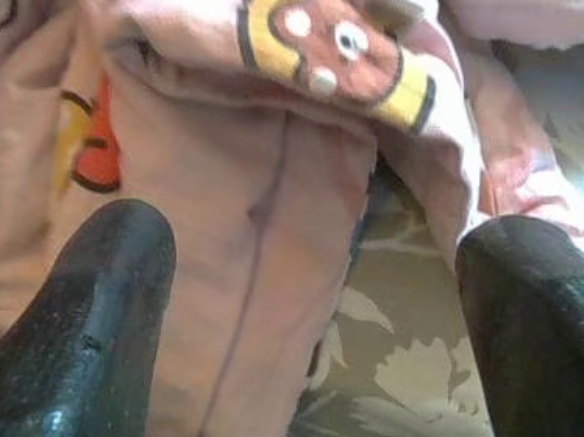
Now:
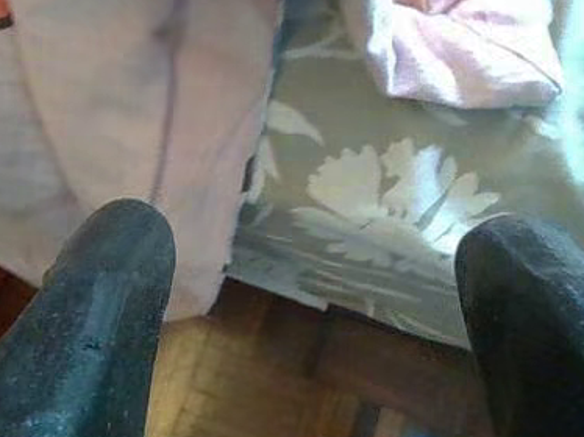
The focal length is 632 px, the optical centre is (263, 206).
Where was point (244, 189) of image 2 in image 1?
[309, 373]
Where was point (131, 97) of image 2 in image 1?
[217, 270]
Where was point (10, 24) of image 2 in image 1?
[116, 189]
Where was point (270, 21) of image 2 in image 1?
[355, 212]
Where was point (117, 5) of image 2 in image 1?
[222, 183]
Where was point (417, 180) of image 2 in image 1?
hidden
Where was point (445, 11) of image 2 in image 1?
hidden
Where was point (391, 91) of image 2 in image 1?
hidden
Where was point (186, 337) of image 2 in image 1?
out of view
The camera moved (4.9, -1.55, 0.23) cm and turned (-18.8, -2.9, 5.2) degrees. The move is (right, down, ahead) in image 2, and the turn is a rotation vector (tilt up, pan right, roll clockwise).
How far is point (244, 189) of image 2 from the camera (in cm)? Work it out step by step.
Same point in image 1: (309, 373)
Lens distortion: small
Without the rotation = (309, 373) rotated by (18.8, 2.9, -5.2) degrees = (345, 156)
Parallax in x = 345 - 244 = 101 px
Pixels from centre = 345 - 263 = 82 px
Depth = (focal length * move right - pixels from centre * move ahead) / parallax = (632 * 4.9 - 82 * 0.23) / 101 = (3096.8 - 18.86) / 101 = 3077.94 / 101 = 30.5 cm
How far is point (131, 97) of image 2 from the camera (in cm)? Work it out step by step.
Same point in image 1: (217, 270)
Lens distortion: small
Without the rotation = (217, 270) rotated by (18.8, 2.9, -5.2) degrees = (245, 63)
Parallax in x = 245 - 131 = 114 px
Pixels from centre = 245 - 263 = -18 px
Depth = (focal length * move right - pixels from centre * move ahead) / parallax = (632 * 4.9 - (-18) * 0.23) / 114 = (3096.8 - (-4.14)) / 114 = 3100.94 / 114 = 27.2 cm
